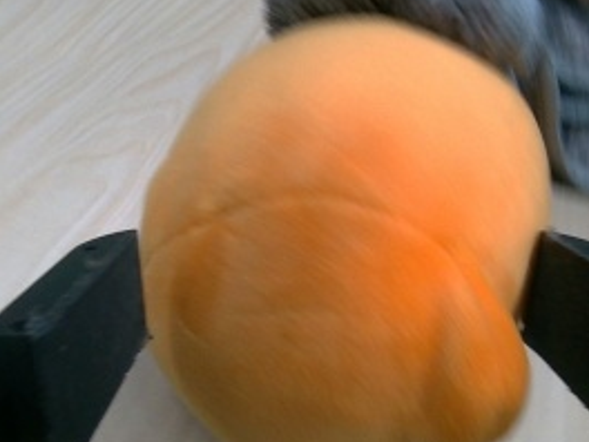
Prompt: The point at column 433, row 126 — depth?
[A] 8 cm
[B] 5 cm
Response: [A] 8 cm

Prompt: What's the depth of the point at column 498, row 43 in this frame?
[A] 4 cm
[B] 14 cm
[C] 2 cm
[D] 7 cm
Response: [B] 14 cm

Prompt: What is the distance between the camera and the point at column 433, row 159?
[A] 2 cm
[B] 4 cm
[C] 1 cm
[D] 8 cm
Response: [D] 8 cm

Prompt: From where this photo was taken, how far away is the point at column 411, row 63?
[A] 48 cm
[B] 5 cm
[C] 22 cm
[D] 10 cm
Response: [D] 10 cm

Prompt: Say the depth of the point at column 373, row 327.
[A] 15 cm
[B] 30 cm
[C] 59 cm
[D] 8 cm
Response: [D] 8 cm

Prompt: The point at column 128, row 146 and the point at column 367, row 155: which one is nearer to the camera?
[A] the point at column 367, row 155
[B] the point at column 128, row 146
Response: [A] the point at column 367, row 155

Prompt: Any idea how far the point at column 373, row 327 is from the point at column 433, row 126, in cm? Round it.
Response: 4 cm

